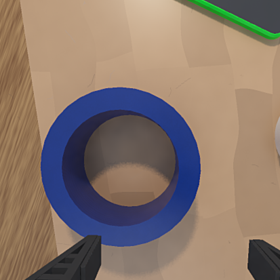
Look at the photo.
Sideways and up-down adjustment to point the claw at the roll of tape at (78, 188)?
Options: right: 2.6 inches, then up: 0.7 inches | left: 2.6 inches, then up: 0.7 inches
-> left: 2.6 inches, then up: 0.7 inches
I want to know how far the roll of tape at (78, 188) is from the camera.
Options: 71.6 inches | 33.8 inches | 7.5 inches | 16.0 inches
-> 7.5 inches
